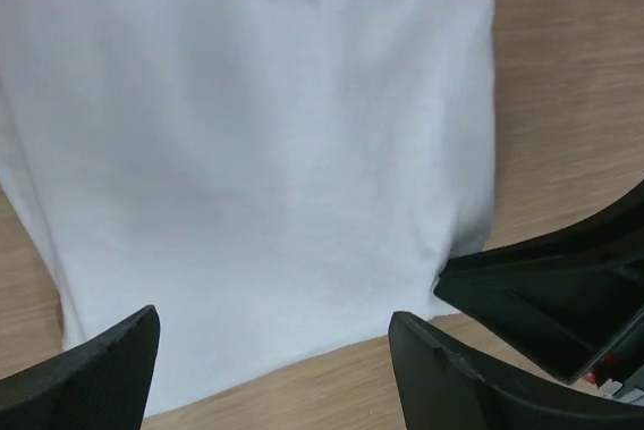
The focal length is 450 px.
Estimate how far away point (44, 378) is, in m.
0.085
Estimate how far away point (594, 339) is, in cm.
21.1
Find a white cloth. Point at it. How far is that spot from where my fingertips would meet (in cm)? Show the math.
Where the fingertips would meet: at (277, 317), depth ≈ 14.9 cm
White cloth: at (257, 162), depth ≈ 20.9 cm
Forward = object depth − fingertip depth = 20.9 − 14.9 = 6.0 cm
Right of the fingertips ≈ -1.1 cm
Down from the fingertips ≈ -6.5 cm
Total distance = √(forward² + right² + down²) = √(6.0² + (-1.1)² + (-6.5)²) = 8.9 cm
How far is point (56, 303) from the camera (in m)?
0.229
